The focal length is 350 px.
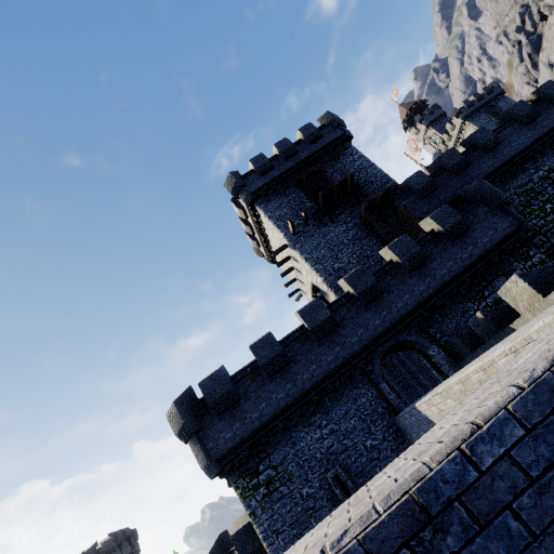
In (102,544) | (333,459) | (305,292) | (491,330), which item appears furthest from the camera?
(102,544)

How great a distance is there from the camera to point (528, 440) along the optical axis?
1376mm

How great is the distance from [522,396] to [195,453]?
1742 cm

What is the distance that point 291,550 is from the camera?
2000mm

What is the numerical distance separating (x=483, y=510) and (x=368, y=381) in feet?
52.3

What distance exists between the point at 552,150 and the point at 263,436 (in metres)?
27.0

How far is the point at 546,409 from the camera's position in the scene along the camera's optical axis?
1.41 metres

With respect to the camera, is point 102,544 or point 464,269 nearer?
point 464,269

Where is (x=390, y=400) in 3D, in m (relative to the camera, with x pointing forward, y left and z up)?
(15.65, -5.32, -5.81)

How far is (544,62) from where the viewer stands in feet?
255

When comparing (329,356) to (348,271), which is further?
(348,271)

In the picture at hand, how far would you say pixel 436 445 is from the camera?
1.60 metres

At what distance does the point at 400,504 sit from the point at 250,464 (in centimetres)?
1624

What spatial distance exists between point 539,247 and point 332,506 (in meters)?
19.3

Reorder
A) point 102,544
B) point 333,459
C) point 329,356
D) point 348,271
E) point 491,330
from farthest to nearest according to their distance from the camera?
point 102,544 > point 348,271 > point 329,356 > point 333,459 > point 491,330

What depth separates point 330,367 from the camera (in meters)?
16.5

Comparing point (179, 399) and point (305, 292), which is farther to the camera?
point (305, 292)

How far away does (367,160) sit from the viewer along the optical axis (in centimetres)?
2852

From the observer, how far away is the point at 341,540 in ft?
4.50

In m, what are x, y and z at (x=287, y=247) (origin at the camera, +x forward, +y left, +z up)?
(27.11, -0.88, 2.27)

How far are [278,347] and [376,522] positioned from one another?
51.7 feet

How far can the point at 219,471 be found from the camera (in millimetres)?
15382

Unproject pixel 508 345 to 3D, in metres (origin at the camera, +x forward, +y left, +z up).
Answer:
(4.36, -3.06, -0.91)
